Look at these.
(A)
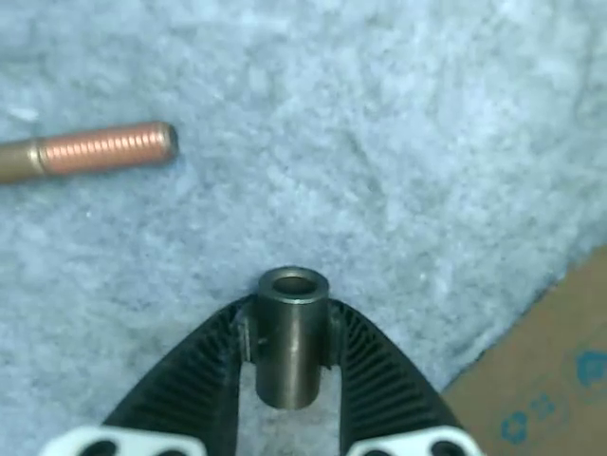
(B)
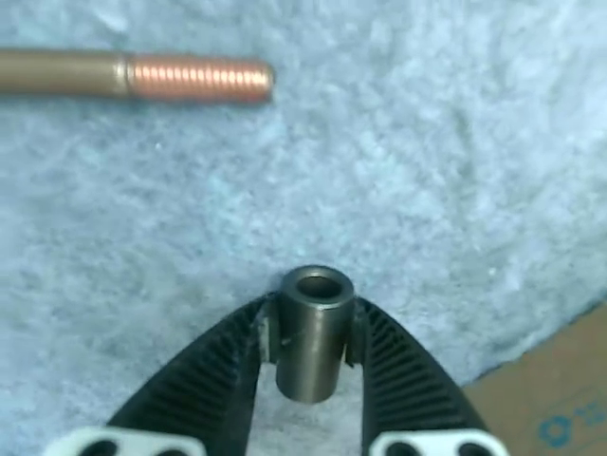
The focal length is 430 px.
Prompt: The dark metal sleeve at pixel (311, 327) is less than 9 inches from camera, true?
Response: yes

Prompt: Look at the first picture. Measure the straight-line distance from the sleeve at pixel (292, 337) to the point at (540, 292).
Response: around 3 inches

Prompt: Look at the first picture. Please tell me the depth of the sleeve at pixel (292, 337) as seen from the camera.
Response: around 4 inches

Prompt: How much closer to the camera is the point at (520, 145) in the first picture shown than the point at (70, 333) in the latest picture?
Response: 1 inch

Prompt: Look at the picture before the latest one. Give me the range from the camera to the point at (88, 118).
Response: around 4 inches

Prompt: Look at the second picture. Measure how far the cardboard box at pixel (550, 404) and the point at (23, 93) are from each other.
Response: around 5 inches

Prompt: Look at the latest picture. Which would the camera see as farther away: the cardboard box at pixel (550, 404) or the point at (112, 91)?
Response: the cardboard box at pixel (550, 404)

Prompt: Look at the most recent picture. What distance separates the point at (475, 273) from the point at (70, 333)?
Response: around 5 inches

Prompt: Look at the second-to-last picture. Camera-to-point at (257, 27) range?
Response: around 4 inches

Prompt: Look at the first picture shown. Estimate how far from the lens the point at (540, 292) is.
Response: around 4 inches

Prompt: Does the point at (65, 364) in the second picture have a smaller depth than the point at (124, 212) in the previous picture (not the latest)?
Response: no

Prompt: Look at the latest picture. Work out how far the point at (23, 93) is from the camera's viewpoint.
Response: around 3 inches

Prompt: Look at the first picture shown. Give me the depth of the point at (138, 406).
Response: around 3 inches

